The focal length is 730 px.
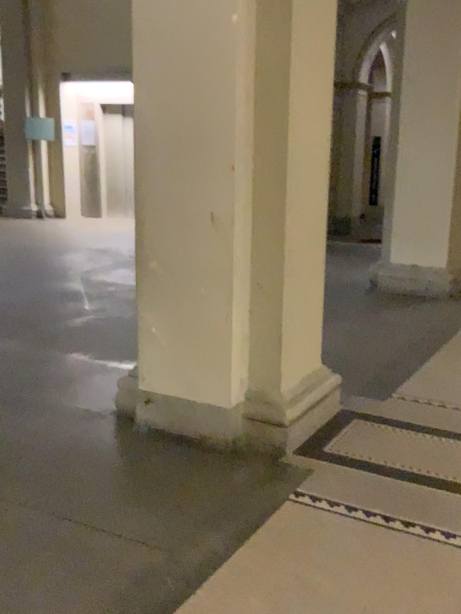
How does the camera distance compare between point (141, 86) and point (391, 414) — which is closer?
point (141, 86)

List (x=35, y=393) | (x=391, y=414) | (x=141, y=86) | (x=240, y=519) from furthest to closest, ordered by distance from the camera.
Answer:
(x=35, y=393) → (x=391, y=414) → (x=141, y=86) → (x=240, y=519)

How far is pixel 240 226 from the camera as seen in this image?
3.54 m

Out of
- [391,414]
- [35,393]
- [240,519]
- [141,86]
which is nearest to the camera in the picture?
[240,519]

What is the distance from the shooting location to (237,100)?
3.40 meters

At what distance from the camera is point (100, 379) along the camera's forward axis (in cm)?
463

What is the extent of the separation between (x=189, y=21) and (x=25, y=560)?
2354 millimetres

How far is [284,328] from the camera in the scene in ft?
12.4

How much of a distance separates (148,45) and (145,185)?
654mm

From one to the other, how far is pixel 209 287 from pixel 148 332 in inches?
18.9

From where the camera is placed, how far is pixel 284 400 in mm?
3778

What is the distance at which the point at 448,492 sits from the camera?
319 cm

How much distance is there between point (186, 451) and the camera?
12.0 ft

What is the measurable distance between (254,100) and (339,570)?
6.91 ft

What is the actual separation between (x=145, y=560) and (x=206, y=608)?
1.23 ft

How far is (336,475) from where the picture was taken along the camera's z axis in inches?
133

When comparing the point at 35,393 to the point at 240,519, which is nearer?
the point at 240,519

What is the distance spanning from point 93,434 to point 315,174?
1750 millimetres

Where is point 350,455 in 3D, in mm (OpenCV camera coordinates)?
(588, 729, 3595)

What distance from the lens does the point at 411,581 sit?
8.33ft

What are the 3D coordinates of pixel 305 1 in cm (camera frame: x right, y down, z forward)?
(35, -142, 338)

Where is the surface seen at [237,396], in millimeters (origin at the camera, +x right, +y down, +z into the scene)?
(34, 451, 3670)
